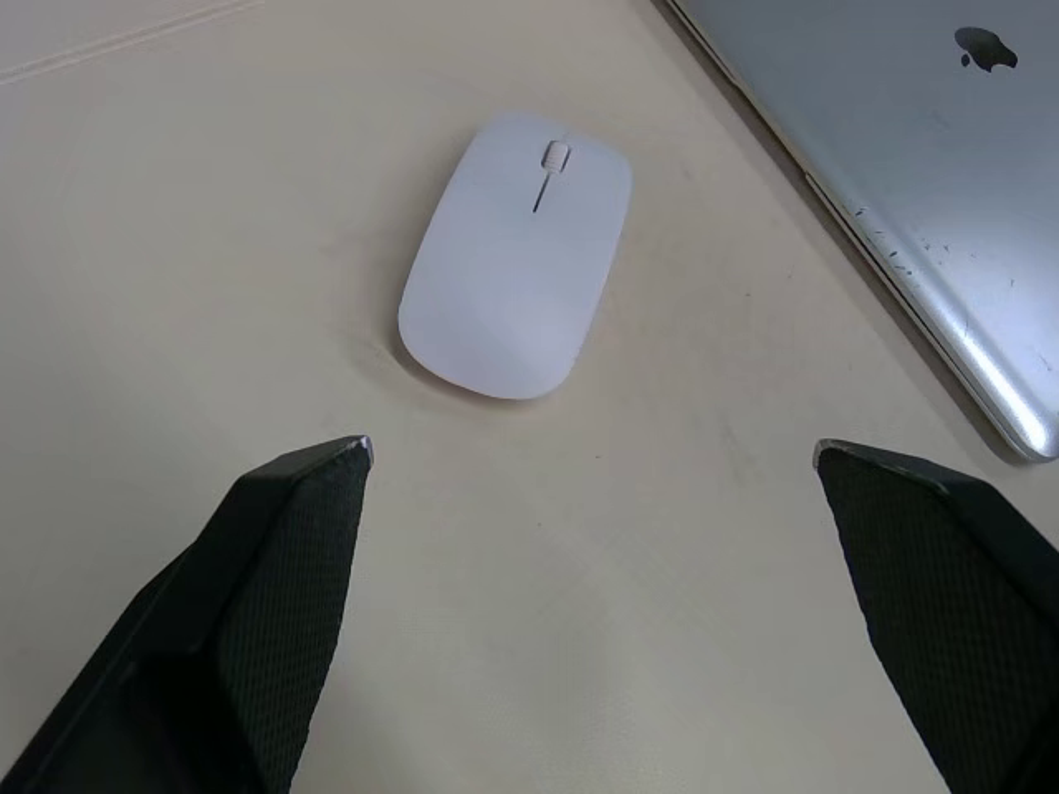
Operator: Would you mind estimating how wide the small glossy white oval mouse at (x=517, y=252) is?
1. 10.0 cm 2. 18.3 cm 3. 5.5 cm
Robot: 3
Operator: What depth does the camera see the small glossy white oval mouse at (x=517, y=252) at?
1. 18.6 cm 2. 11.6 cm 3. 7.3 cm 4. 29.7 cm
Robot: 1
